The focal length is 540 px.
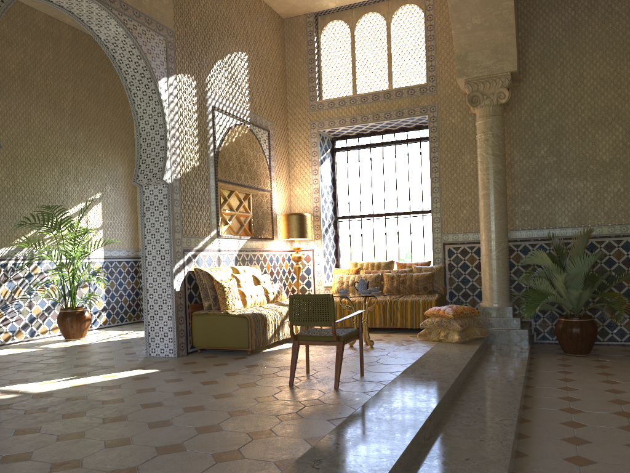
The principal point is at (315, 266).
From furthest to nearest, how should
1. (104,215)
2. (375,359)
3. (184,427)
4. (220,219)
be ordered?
(104,215) → (220,219) → (375,359) → (184,427)

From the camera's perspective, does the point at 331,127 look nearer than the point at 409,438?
No

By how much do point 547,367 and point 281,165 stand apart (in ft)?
25.8

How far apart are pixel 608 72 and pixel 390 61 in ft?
15.9

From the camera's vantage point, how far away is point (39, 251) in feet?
43.0

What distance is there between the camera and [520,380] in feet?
25.7

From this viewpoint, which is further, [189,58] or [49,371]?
[189,58]

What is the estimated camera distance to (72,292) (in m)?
12.7

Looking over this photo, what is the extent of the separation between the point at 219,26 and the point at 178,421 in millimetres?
8714

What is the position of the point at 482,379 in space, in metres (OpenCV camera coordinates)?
(2.46, 1.64, 8.00)

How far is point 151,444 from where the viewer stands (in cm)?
502

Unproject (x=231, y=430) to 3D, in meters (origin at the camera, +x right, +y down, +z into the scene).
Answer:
(-0.83, 1.61, 5.37)

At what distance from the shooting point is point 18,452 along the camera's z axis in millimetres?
4918

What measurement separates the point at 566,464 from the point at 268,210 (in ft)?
30.8

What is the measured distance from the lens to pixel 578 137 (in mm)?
11614

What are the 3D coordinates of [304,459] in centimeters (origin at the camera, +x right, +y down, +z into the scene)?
(-9, 159, 451)

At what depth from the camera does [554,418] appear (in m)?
6.58

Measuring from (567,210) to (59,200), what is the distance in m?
12.0

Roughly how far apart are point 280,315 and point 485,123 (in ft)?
19.3

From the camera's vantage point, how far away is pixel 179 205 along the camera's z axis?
996 cm

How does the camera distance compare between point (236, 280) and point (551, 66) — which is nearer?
point (236, 280)

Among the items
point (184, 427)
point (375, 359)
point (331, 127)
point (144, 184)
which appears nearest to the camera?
point (184, 427)

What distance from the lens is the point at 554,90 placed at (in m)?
11.8
